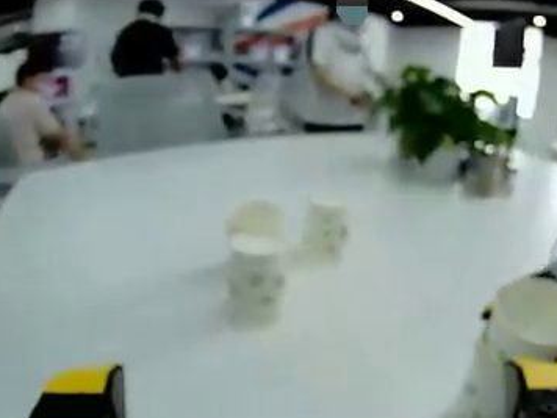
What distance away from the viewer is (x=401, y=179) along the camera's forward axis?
83.6 centimetres

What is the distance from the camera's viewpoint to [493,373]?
16.3cm

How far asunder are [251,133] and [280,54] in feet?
10.35

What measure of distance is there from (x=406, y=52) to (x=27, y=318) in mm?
7079

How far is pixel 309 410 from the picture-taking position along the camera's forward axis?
0.767 feet

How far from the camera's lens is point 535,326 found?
0.456 ft

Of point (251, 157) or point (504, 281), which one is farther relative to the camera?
point (251, 157)

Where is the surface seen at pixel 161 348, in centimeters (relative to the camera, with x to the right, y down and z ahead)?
(-11.6, 13.4, 29.2)

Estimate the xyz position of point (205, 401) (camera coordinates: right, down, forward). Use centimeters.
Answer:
(-6.3, 15.8, 23.9)

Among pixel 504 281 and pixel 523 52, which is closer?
pixel 504 281

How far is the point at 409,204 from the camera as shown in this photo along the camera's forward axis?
2.200ft

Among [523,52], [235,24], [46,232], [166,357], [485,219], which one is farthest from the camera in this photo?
[235,24]

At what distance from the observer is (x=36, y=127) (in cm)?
154.6

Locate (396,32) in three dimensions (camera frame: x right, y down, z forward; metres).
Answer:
(2.366, -3.708, 5.920)

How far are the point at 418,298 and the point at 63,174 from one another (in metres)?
0.94

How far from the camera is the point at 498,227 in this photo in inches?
22.69

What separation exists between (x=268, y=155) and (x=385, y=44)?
6.27m

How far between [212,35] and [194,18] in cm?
40.4

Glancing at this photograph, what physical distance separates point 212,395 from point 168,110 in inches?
41.06

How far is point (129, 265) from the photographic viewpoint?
0.42 metres

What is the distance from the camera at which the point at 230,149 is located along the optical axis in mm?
1069

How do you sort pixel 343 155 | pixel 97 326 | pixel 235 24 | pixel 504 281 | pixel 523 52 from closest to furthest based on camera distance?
pixel 97 326 → pixel 504 281 → pixel 343 155 → pixel 523 52 → pixel 235 24

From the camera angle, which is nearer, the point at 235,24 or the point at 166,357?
the point at 166,357
